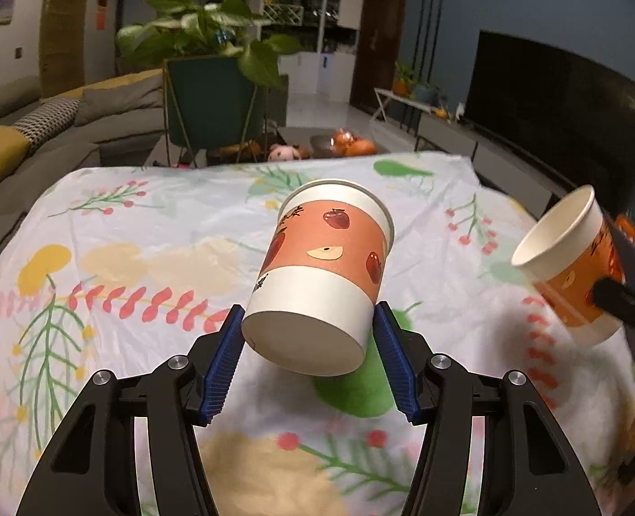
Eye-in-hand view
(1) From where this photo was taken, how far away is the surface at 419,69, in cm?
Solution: That's 229.4 centimeters.
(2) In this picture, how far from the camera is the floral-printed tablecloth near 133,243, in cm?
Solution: About 19.2 centimeters.
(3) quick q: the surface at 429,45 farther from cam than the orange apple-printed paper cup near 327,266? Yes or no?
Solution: yes
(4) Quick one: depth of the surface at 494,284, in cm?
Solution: Around 20.0 centimeters.
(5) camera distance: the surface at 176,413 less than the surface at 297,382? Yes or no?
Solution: yes
